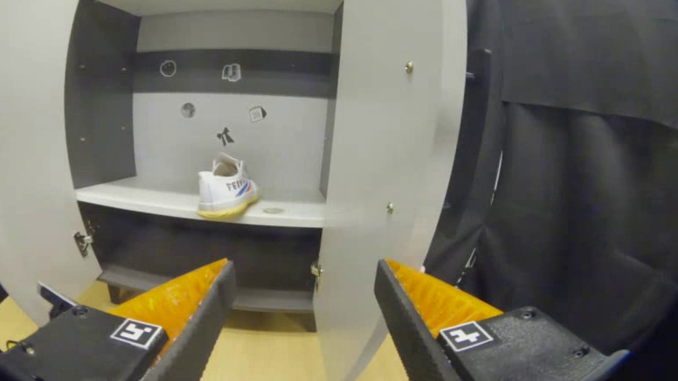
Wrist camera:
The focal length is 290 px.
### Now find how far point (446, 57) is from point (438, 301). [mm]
They're about 123 mm apart.

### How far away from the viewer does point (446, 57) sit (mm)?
Point (446, 57) sits about 111 mm away.

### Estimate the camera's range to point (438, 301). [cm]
10.7 cm or so.

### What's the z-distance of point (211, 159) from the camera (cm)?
Its depth is about 58.0 cm.

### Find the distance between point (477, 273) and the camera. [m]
It's roughly 1.096 m from the lens.

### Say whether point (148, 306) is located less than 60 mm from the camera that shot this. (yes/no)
no

